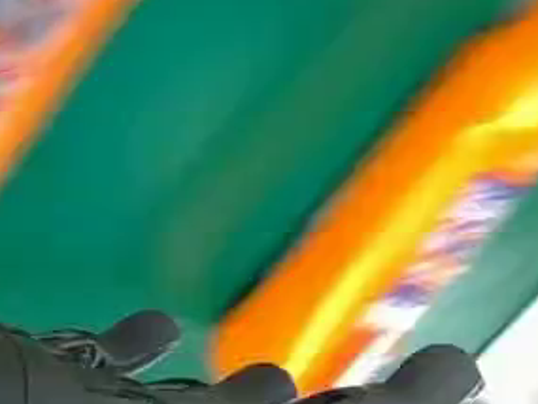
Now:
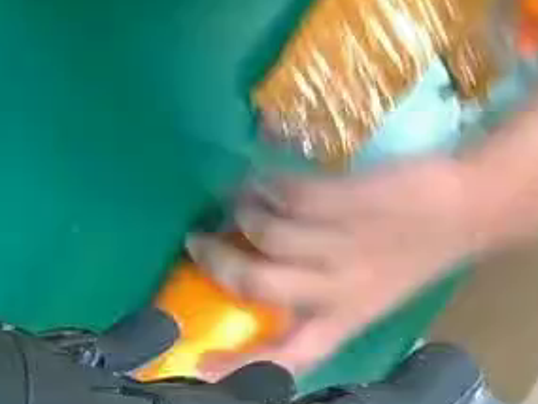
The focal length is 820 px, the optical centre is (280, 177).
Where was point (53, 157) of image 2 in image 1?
out of view
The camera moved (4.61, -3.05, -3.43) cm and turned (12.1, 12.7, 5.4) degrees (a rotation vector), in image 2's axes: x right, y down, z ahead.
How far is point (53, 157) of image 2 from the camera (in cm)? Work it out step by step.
Match in image 1: out of view, so can't triangulate
Estimated depth ≈ 35.5 cm
